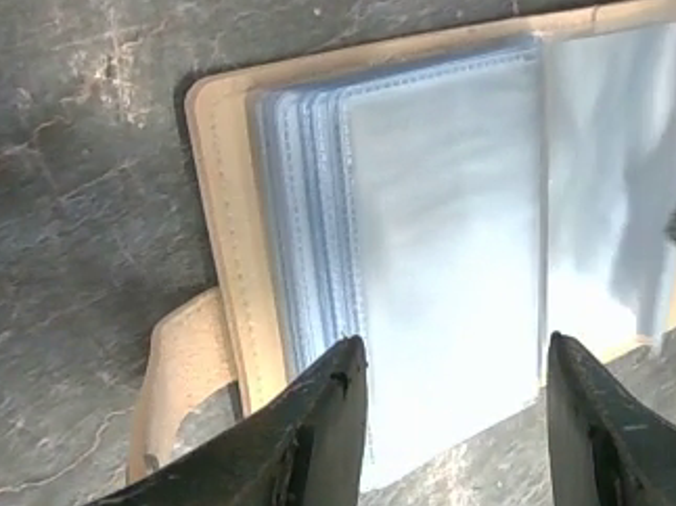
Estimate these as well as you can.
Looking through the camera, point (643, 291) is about twenty-four centimetres away.
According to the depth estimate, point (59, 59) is fourteen centimetres from the camera.
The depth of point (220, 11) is fifteen centimetres.
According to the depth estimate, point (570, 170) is twenty centimetres from the camera.
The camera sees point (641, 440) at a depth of nine centimetres.
